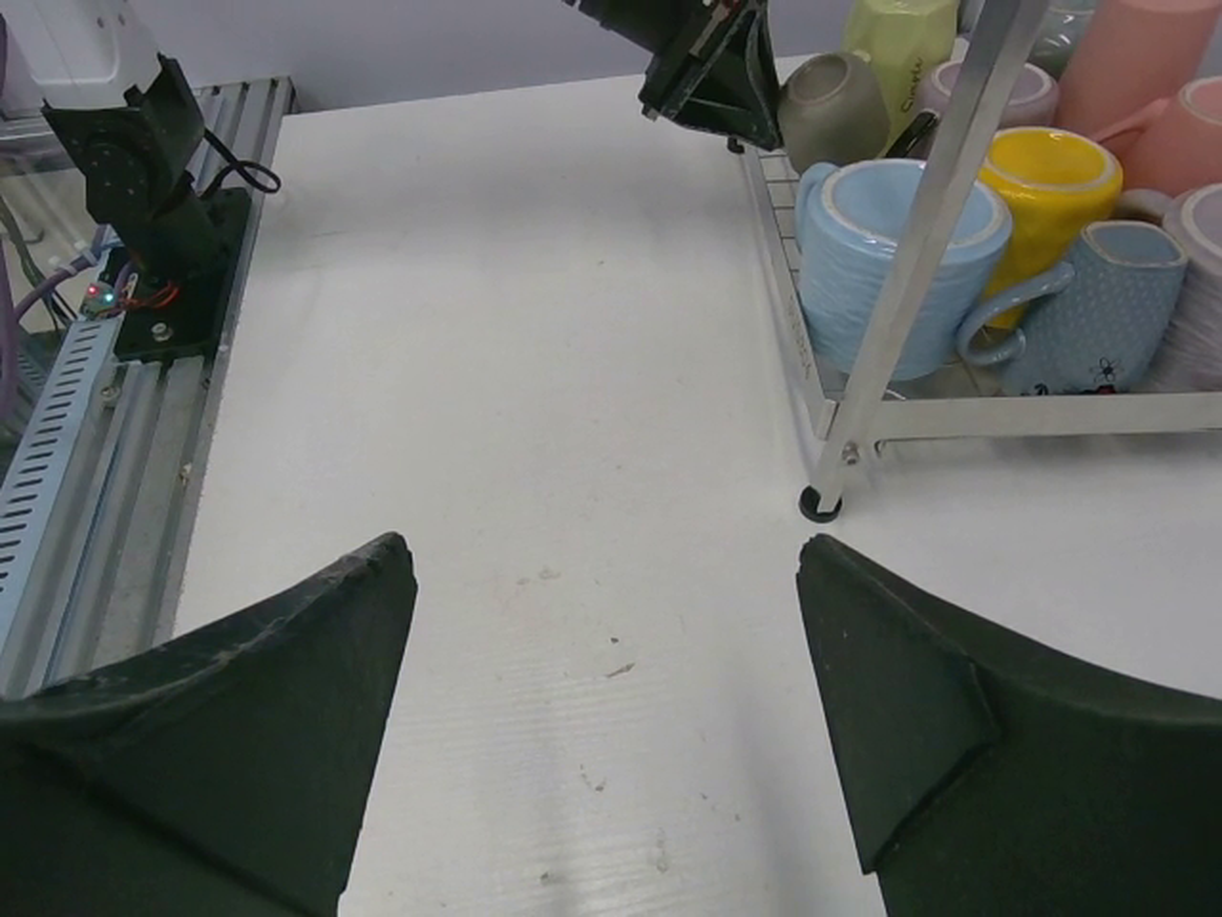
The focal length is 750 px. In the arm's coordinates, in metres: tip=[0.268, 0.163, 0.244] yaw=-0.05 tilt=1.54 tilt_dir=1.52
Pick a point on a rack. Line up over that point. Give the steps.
Rack: at (860, 411)
Going straight down, the gripper lands at: (628, 818)
Error right in the picture ≈ 0.113 m
Error up in the picture ≈ 0.159 m
Picture right, in the arm's axes = (cos(yaw), sin(yaw)) = (cos(-0.05), sin(-0.05)) = (0.999, -0.050)
Picture up, in the arm's axes = (-sin(yaw), cos(yaw)) = (0.050, 0.999)
Move = error right × picture right + error up × picture up = 0.113 × (0.999, -0.050) + 0.159 × (0.050, 0.999) = (0.121, 0.153) m
Target = tip + move = (0.268, 0.163) + (0.121, 0.153) = (0.389, 0.316) m
Distance to move = √(0.121² + 0.153²) = 0.195 m
Lined up already (within 0.02 m)? 0.195 ≥ 0.02, so no
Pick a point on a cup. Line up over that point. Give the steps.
Cup: at (1093, 335)
Going straight down, the gripper lands at: (628, 818)
Error right in the picture ≈ 0.231 m
Error up in the picture ≈ 0.193 m
Picture right, in the arm's axes = (cos(yaw), sin(yaw)) = (cos(-0.05), sin(-0.05)) = (0.999, -0.050)
Picture up, in the arm's axes = (-sin(yaw), cos(yaw)) = (0.050, 0.999)
Move = error right × picture right + error up × picture up = 0.231 × (0.999, -0.050) + 0.193 × (0.050, 0.999) = (0.240, 0.181) m
Target = tip + move = (0.268, 0.163) + (0.240, 0.181) = (0.508, 0.344) m
Distance to move = √(0.240² + 0.181²) = 0.301 m
Lined up already (within 0.02 m)? 0.301 ≥ 0.02, so no
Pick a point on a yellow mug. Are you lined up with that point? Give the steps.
Yellow mug: at (1054, 176)
Going straight down, the gripper lands at: (628, 818)
Error right in the picture ≈ 0.235 m
Error up in the picture ≈ 0.287 m
Picture right, in the arm's axes = (cos(yaw), sin(yaw)) = (cos(-0.05), sin(-0.05)) = (0.999, -0.050)
Picture up, in the arm's axes = (-sin(yaw), cos(yaw)) = (0.050, 0.999)
Move = error right × picture right + error up × picture up = 0.235 × (0.999, -0.050) + 0.287 × (0.050, 0.999) = (0.249, 0.275) m
Target = tip + move = (0.268, 0.163) + (0.249, 0.275) = (0.517, 0.438) m
Distance to move = √(0.249² + 0.275²) = 0.371 m
Lined up (within 0.02 m)? 0.371 ≥ 0.02, so no
